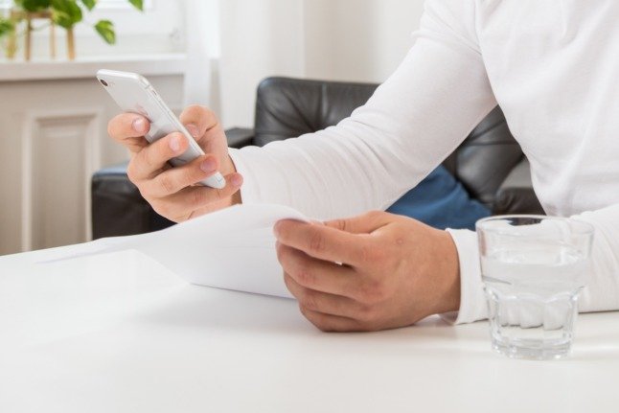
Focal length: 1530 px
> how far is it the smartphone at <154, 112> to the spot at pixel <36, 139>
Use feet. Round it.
About 6 feet.
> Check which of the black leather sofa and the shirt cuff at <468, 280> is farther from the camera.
The black leather sofa is deeper.
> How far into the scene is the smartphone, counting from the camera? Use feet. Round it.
The camera is 4 feet from the smartphone.
